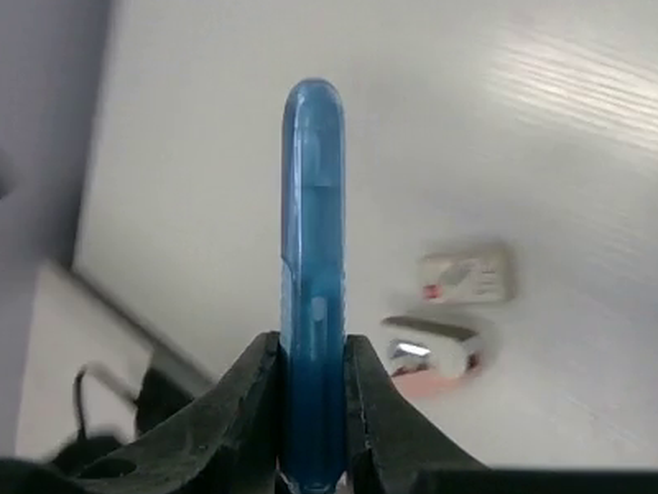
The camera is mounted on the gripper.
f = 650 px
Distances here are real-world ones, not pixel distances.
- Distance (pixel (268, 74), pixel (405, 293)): 19.6 cm
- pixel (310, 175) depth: 12.7 cm
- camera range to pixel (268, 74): 48.9 cm
